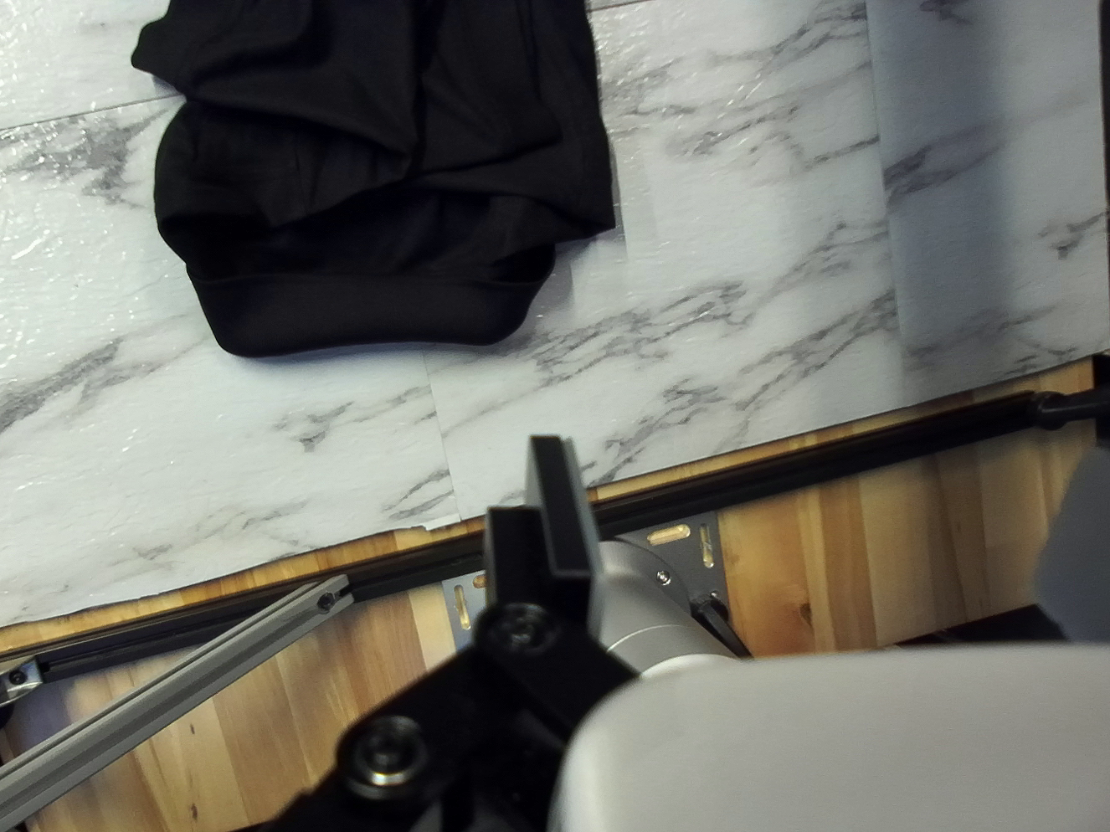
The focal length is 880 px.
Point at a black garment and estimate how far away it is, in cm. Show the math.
Pixel: (383, 151)
Opposite edges: (156, 181), (608, 156)
Size in pixels = sqrt((608 - 156)^2 + (181 - 156)^2) = 453 px
True size ≈ 25.1 cm
Distance from the camera = focal length * true size / size in pixels = 880 * 25.1 / 453 = 48.8 cm
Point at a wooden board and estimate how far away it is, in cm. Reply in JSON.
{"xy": [881, 557], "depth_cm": 61.2}
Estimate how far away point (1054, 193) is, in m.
0.576
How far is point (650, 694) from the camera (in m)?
0.076
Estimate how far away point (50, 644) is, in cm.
52.9
